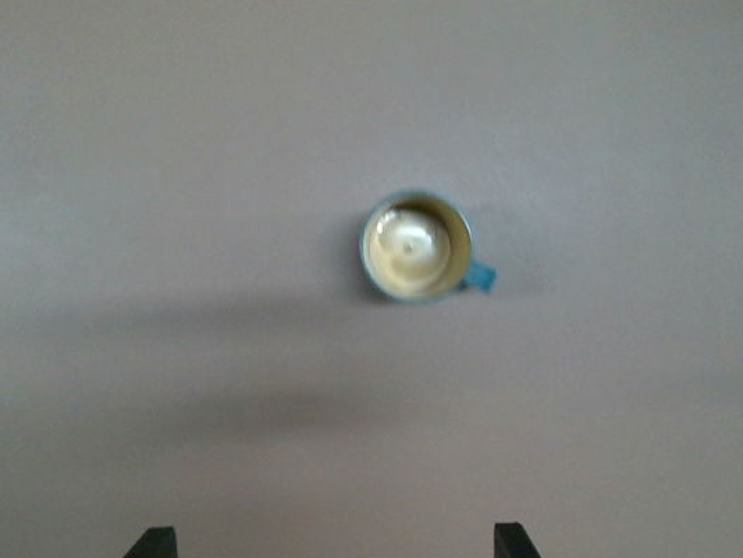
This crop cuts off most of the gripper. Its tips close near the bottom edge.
> how far sideways is the cup from the tool tip
Approximately 5.1 cm right.
> In the wrist camera, up or down from the end effector centerline, how far is the cup?
The cup is 10.2 cm up.
> Determine the axial distance between the fingertips and the cup.
Estimated 33.2 cm.
